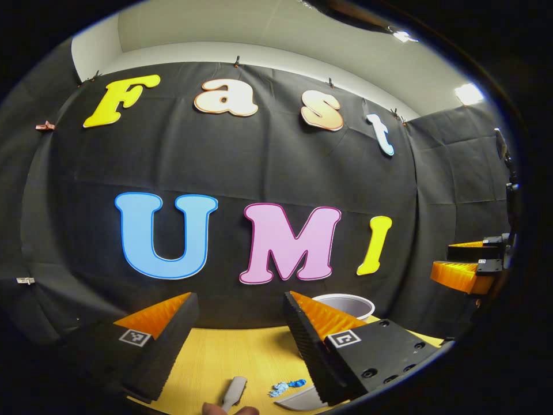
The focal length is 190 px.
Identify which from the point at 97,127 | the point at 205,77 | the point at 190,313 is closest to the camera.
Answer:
the point at 190,313

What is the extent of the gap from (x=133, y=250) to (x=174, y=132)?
1.309ft

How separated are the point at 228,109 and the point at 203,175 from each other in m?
0.268

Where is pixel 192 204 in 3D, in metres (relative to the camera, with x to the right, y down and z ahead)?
(-0.212, -0.010, 0.434)

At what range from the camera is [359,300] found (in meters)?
0.474

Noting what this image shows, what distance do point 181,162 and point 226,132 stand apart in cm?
16.8

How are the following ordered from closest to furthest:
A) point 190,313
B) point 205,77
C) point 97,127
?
point 190,313 < point 97,127 < point 205,77

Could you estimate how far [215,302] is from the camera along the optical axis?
46.9cm

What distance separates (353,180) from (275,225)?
351 millimetres

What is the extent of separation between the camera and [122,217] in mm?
363

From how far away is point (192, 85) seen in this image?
1.545 feet

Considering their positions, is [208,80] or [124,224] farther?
[208,80]

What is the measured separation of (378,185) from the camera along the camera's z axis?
655 mm

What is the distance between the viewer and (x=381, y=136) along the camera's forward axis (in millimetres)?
705

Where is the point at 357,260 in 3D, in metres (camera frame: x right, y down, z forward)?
(0.314, 0.221, 0.626)

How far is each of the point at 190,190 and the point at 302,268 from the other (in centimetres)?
42.2

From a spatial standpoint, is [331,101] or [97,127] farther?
[331,101]

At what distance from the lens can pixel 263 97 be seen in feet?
1.831

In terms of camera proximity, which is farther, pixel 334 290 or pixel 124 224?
pixel 334 290

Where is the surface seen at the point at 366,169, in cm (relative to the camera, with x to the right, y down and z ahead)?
(35.6, -16.3, 64.5)

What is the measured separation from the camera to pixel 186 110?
0.452 m

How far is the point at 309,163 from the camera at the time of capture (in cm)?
56.5

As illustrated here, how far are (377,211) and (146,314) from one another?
2.450 feet
